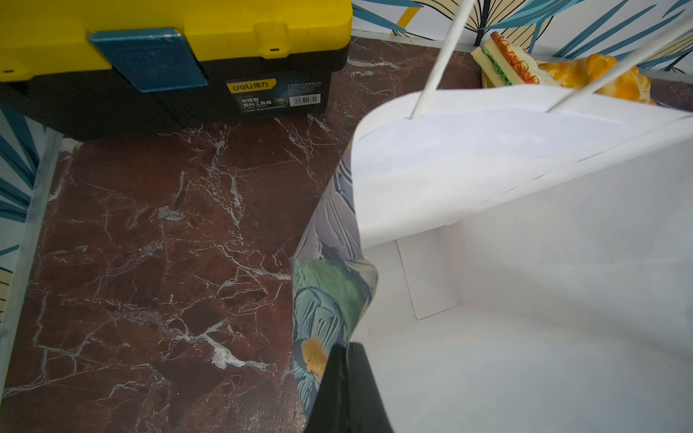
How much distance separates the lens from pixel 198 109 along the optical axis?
29.8cm

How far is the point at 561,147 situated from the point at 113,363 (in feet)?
1.493

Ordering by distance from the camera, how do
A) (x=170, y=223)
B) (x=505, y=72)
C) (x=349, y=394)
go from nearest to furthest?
(x=349, y=394)
(x=170, y=223)
(x=505, y=72)

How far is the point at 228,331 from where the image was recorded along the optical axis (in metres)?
0.303

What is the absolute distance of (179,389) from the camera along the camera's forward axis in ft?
0.937

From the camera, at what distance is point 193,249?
0.313 metres

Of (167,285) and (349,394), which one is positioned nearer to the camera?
(349,394)

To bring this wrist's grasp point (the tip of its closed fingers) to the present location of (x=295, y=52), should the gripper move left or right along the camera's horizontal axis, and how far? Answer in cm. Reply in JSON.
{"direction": "left", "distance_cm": 5.0}

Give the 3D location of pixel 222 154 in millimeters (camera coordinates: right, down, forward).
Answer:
(-174, -79, 339)

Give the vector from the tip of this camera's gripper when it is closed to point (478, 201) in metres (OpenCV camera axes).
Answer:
(0.126, -0.063, 0.136)

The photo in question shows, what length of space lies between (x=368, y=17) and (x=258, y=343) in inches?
19.41

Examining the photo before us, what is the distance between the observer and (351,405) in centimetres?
6.5

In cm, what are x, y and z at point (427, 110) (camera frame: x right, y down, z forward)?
(2.9, -3.5, 8.8)

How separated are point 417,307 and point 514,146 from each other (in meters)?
0.259

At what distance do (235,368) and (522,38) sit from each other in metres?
0.682

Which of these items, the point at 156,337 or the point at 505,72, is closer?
the point at 156,337

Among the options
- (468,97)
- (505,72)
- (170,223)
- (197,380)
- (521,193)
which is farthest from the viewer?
(505,72)

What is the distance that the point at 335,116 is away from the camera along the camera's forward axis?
1.224 feet

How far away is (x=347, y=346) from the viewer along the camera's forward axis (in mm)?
88

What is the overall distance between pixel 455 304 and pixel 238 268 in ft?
0.971

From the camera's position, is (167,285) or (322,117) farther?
(322,117)

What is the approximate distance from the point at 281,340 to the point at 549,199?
316 mm

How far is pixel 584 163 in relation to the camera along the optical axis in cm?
14.7

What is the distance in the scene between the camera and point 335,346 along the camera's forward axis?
0.090 metres

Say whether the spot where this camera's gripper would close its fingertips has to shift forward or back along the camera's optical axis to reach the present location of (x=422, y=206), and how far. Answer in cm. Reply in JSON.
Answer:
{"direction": "forward", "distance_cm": 12.4}

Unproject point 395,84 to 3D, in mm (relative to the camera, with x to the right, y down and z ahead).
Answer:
(80, -201, 398)

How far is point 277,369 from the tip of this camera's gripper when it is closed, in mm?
260
